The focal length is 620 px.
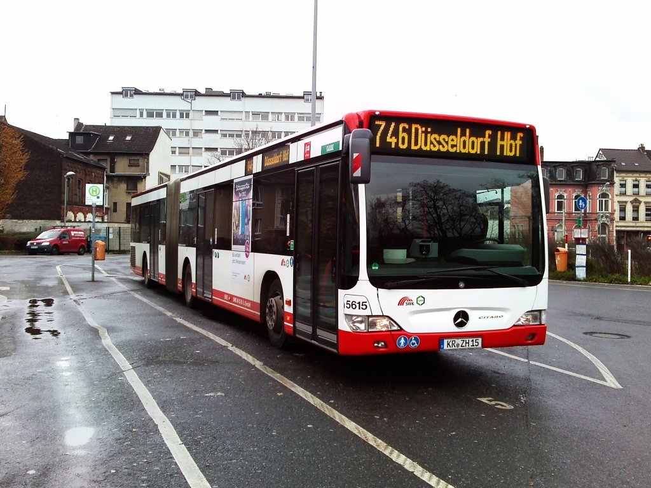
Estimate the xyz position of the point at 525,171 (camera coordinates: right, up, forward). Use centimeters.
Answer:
(221, 80, 688)

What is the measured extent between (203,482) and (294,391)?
2.40 meters

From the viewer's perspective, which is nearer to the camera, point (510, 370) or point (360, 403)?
point (360, 403)

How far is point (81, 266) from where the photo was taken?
1152 inches

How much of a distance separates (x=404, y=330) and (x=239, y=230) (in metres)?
4.61

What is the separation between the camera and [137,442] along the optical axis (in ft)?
15.6

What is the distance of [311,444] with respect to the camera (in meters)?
4.73

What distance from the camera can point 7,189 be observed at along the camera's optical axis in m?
47.4

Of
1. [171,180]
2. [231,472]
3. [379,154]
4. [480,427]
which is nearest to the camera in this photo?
[231,472]

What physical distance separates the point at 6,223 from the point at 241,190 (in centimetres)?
5729

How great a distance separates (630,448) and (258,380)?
144 inches

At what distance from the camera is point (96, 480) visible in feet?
13.3

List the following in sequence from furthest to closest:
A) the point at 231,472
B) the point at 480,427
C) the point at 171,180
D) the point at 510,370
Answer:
the point at 171,180 → the point at 510,370 → the point at 480,427 → the point at 231,472

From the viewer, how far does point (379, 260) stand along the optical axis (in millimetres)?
6207

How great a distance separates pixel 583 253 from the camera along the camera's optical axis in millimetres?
22859

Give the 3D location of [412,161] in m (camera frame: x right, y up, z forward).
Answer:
(0.91, 0.86, 6.47)

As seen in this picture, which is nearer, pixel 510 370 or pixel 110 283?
pixel 510 370

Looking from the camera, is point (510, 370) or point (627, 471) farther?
point (510, 370)

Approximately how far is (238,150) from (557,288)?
6327 cm

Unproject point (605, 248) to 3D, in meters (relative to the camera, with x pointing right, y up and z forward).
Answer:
(10.56, -0.16, 23.48)

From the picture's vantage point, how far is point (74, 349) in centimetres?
856

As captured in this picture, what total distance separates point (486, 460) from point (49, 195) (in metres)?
62.6

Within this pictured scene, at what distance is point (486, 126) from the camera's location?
678cm
